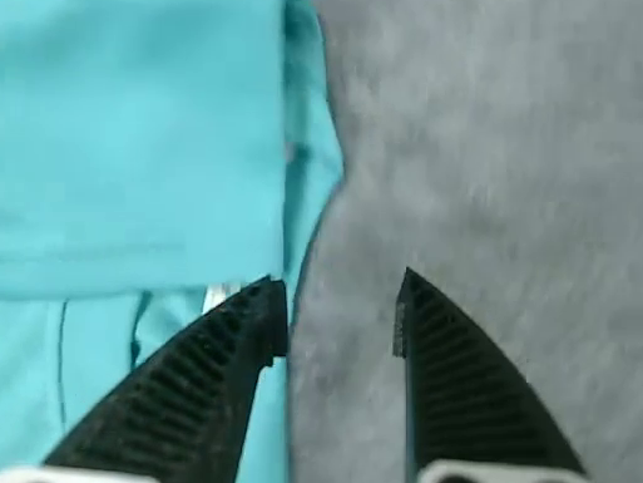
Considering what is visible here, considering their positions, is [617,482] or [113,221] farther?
[617,482]

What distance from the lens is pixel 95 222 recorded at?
0.156 metres

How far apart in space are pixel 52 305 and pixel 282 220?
0.224ft

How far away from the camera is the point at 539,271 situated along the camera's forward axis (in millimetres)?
175

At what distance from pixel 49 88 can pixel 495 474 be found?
5.62 inches

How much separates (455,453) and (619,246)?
12.3cm

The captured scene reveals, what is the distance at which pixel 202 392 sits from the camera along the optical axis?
98 mm

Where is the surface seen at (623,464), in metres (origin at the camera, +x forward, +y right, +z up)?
(0.182, 0.094, -0.070)

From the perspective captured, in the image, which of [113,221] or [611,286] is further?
[611,286]

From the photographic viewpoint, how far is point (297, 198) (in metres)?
0.164

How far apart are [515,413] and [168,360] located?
6.0 centimetres

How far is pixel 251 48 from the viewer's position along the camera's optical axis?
6.09 inches

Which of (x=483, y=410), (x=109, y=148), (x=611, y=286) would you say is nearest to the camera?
(x=483, y=410)

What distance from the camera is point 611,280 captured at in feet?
0.589

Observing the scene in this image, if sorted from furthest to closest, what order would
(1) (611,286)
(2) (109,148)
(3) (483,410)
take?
(1) (611,286) > (2) (109,148) > (3) (483,410)

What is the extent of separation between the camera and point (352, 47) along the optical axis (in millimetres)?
165

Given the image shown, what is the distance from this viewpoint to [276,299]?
12.9 cm

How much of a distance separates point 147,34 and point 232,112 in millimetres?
30

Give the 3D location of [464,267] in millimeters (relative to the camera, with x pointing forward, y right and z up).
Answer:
(172, 43, -8)

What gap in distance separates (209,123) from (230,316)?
6.5cm

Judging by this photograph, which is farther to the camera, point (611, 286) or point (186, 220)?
point (611, 286)

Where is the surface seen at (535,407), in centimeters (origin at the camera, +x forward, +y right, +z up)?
(9.3, 3.4, -2.6)

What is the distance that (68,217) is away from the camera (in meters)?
0.155
